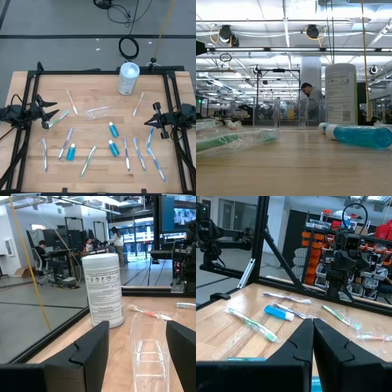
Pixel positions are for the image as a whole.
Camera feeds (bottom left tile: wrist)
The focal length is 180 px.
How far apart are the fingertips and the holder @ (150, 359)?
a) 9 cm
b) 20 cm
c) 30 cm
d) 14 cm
c)
